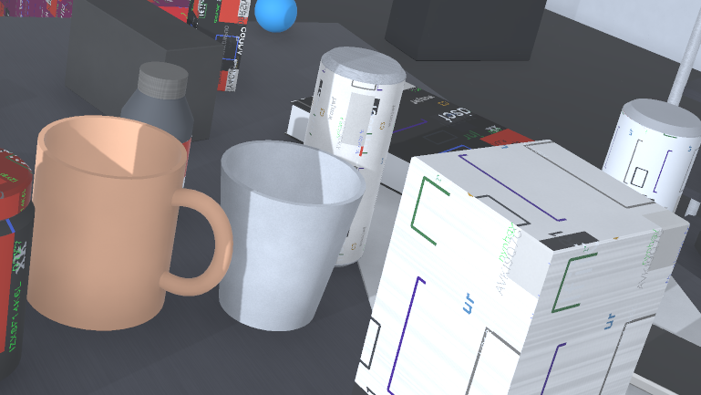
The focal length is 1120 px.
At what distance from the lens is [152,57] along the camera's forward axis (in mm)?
810

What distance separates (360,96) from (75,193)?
18.3cm

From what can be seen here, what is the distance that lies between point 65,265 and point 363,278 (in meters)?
0.204

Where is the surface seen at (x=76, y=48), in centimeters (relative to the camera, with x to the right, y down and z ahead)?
(-21.5, -11.7, 88.0)

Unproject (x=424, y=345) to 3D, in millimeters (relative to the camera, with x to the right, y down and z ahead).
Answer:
(27, 53, 404)

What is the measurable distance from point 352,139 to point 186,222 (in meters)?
0.136

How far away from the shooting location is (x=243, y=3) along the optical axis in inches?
36.66

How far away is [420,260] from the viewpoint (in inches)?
15.75

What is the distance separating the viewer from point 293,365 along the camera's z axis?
2.031ft

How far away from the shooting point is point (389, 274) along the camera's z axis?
414 millimetres

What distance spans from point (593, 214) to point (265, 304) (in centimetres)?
28.8

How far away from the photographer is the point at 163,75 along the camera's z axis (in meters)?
0.693

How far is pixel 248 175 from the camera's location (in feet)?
2.172

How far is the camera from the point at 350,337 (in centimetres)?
65.7

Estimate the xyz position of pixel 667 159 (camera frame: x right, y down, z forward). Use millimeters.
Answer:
(198, -24, 700)

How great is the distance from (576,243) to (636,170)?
0.365m

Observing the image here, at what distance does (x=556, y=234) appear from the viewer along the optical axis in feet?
1.191
